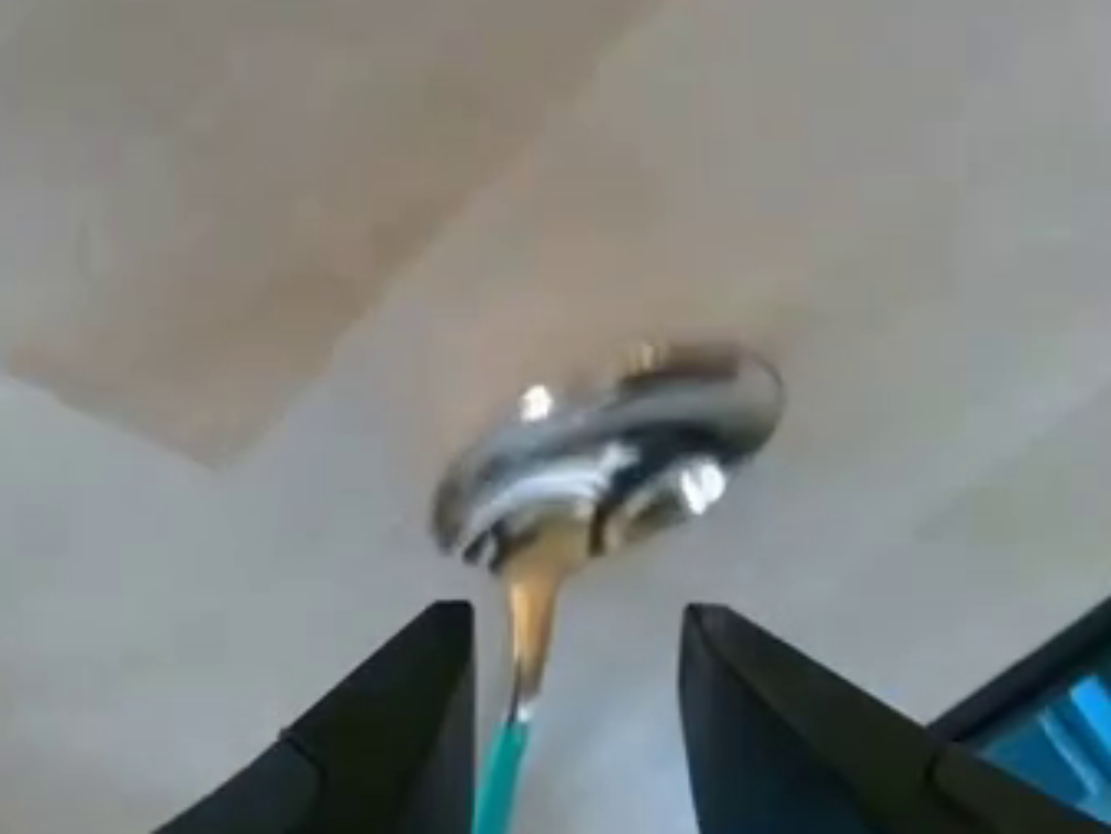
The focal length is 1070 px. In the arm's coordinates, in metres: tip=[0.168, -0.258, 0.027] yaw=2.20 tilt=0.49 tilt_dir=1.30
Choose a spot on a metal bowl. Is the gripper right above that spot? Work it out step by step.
Metal bowl: at (614, 463)
Spot straight below the gripper: (467, 402)
Error right in the picture ≈ 0.022 m
Error up in the picture ≈ -0.014 m
Picture right, in the arm's axes = (cos(yaw), sin(yaw)) = (cos(2.20), sin(2.20)) = (-0.589, 0.808)
Picture up, in the arm's axes = (-sin(yaw), cos(yaw)) = (-0.808, -0.589)
Move = error right × picture right + error up × picture up = 0.022 × (-0.589, 0.808) + (-0.014) × (-0.808, -0.589) = (-0.002, 0.026) m
Goal = tip + move = (0.168, -0.258) + (-0.002, 0.026) = (0.166, -0.232) m
Length of the move = √((-0.002)² + 0.026²) = 0.026 m
Lined up (within 0.02 m)? 0.026 ≥ 0.02, so no
